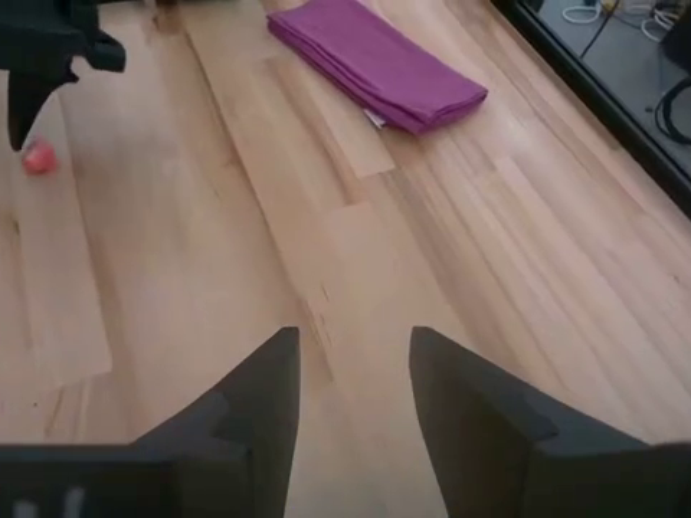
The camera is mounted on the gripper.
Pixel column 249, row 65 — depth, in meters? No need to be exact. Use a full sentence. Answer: The z-distance from the camera to pixel column 249, row 65 is 0.48 meters.
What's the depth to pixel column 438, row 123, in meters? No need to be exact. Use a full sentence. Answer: Pixel column 438, row 123 sits 0.46 meters from the camera.
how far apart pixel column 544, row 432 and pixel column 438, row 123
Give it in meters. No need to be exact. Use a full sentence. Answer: Pixel column 544, row 432 and pixel column 438, row 123 are 0.43 meters apart.
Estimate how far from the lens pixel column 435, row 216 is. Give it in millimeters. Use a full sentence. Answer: The estimated depth of pixel column 435, row 216 from the camera is 417 millimeters.
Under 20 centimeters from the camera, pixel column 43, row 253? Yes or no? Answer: No.
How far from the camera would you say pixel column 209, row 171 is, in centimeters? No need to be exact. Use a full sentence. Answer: The camera is separated from pixel column 209, row 171 by 40 centimeters.
